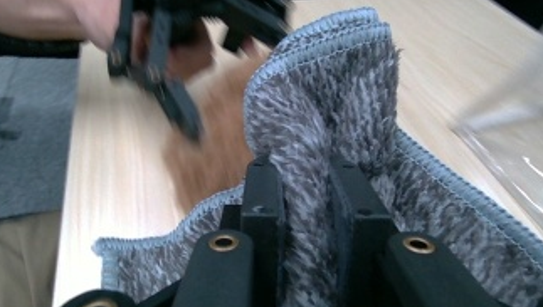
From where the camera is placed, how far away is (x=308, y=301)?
0.082 m

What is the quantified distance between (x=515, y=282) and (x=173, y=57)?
24.9cm

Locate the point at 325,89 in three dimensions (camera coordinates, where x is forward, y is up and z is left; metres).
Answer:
(0.113, 0.020, -0.016)

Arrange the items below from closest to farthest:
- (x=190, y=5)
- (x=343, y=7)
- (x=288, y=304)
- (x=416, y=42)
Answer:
(x=288, y=304), (x=190, y=5), (x=416, y=42), (x=343, y=7)

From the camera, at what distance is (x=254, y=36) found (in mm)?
266

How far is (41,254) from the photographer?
34.1 cm

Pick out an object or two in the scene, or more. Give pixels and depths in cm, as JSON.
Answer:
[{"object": "cloth", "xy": [328, 99], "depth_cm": 11.5}]

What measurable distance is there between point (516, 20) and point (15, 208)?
4.125 feet

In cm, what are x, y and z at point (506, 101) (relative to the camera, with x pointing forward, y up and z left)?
(39.7, 5.6, -25.3)

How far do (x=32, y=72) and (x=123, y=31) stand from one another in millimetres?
1529

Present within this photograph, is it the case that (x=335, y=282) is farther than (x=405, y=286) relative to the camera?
Yes

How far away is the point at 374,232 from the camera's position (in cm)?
7.4

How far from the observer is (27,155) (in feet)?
3.857

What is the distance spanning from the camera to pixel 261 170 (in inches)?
3.81

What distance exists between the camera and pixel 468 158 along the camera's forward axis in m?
0.336

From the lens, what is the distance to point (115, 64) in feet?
0.780

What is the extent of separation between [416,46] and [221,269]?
1.559 feet

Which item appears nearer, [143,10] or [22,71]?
[143,10]
